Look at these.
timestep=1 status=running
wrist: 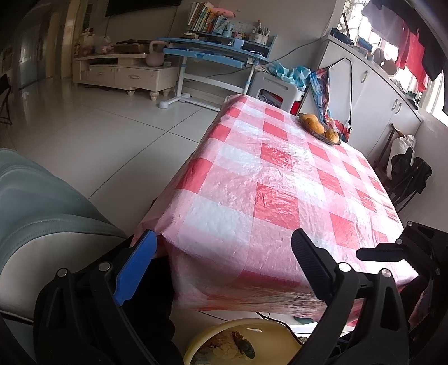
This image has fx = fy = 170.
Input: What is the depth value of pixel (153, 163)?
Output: 32 inches
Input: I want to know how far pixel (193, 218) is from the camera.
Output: 6 inches
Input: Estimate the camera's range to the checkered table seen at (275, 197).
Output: 8 inches
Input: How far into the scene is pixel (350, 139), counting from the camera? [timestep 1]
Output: 46 inches
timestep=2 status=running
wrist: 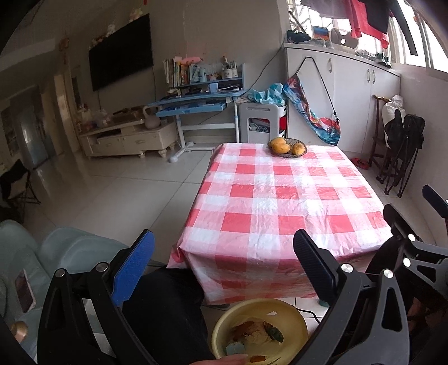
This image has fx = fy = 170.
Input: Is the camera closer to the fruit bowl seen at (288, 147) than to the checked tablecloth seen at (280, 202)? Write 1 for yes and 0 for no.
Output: 0
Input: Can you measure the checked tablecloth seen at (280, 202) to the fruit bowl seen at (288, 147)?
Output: 11 inches
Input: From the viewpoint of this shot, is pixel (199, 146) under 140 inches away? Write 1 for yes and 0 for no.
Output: 1
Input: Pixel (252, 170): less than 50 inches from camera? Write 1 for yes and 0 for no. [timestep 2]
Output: 1
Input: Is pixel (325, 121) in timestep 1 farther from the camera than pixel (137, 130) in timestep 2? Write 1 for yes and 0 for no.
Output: 0
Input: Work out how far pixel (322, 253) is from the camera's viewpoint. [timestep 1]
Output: 3 inches
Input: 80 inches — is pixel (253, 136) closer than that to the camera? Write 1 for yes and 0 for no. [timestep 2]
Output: 1
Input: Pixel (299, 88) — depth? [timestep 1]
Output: 41 inches
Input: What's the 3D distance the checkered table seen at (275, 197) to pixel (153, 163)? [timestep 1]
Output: 29 inches
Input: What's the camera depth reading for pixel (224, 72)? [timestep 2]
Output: 53 inches
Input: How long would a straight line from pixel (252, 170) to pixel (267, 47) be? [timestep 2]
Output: 56 inches
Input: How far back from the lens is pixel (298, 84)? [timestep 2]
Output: 45 inches
